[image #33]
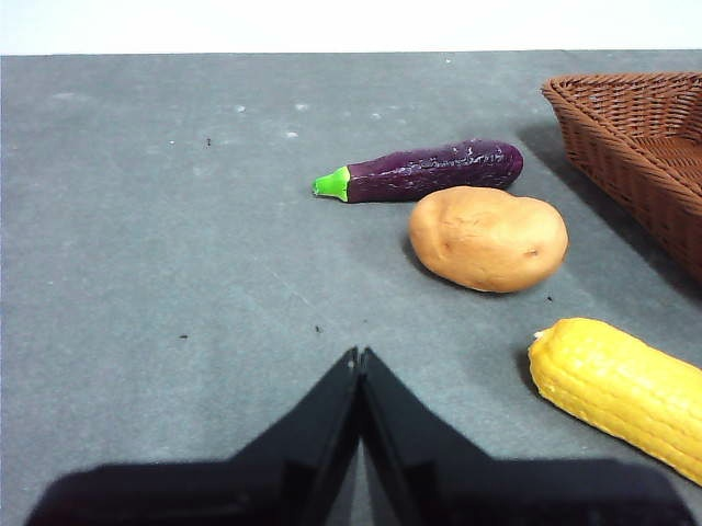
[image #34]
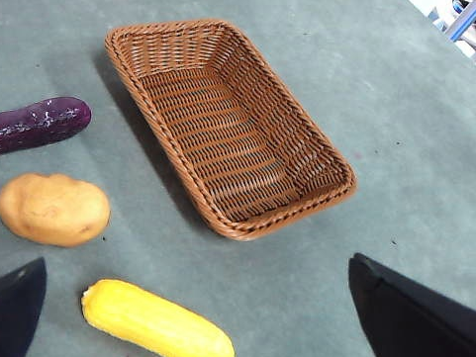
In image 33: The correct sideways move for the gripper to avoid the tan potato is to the left.
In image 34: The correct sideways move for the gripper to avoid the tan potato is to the right.
